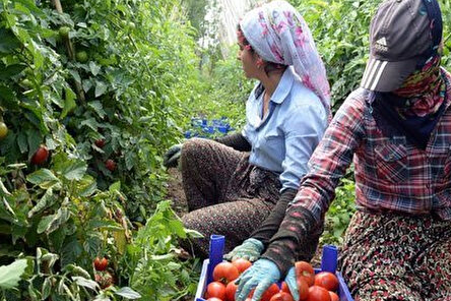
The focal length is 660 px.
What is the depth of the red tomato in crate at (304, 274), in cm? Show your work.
Opposite edges: (306, 262), (306, 287)
Physical size: about 8.7 cm
Apparent size = 287 - 262 = 25 px
Distance from the camera = focal length * physical size / apparent size = 660 * 8.7 / 25 = 229.7 cm
